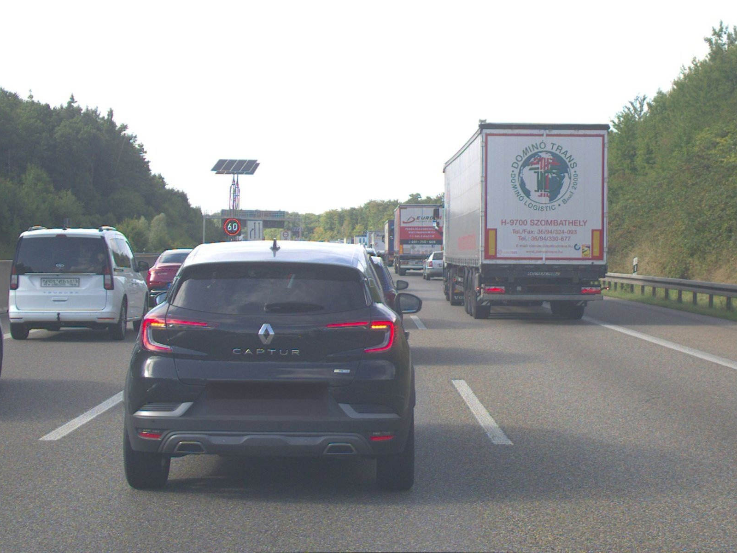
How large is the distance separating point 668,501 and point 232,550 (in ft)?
10.2

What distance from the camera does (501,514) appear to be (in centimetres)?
911

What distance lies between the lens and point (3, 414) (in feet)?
46.3

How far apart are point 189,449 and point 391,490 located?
1.20 meters

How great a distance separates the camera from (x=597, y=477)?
10580 millimetres

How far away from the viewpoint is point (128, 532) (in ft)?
27.8

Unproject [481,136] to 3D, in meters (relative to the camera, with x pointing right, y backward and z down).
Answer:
(2.24, -31.21, -2.75)

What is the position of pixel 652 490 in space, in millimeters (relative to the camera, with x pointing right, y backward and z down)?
(1810, -10044, 1354)

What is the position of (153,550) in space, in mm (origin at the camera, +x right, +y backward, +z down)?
(-1086, -8002, 1374)

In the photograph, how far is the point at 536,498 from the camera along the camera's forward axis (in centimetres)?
961

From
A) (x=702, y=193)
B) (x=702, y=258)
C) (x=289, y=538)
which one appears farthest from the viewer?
(x=702, y=193)

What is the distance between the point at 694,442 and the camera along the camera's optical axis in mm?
12494

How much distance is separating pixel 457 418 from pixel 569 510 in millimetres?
4944

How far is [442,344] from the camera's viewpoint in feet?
82.0

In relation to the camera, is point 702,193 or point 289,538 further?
point 702,193

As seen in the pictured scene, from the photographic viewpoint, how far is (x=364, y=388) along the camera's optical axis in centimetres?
918

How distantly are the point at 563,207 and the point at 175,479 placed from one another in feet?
72.3

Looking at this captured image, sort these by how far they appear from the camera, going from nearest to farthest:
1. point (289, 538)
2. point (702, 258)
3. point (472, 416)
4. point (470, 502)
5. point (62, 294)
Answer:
point (289, 538)
point (470, 502)
point (472, 416)
point (62, 294)
point (702, 258)

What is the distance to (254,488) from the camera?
9.75m

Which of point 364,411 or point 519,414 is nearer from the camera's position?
point 364,411

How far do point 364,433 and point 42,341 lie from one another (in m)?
16.5

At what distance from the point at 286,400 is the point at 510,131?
22442mm

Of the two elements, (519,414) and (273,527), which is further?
(519,414)
